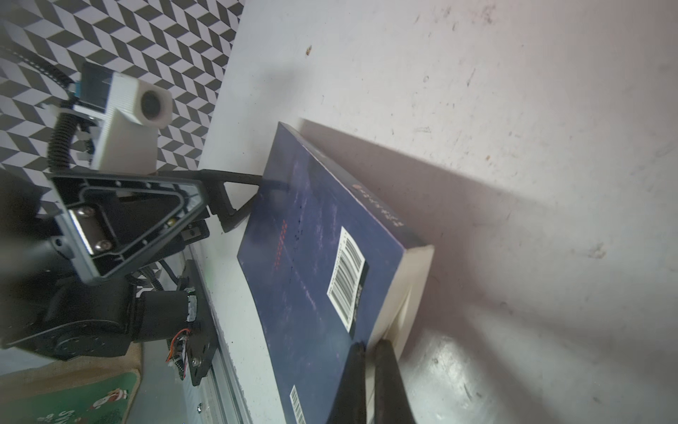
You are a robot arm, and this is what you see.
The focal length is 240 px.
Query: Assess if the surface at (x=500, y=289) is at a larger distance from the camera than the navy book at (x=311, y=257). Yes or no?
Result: no
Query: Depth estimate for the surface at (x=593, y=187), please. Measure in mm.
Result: That's 87 mm.
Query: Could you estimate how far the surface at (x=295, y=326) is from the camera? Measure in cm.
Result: The camera is 14.0 cm from the surface at (x=295, y=326).
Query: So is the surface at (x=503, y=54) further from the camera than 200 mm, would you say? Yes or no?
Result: no
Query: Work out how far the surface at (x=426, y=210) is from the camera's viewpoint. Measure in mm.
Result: Roughly 131 mm.
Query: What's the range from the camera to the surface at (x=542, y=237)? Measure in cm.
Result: The depth is 9.5 cm.
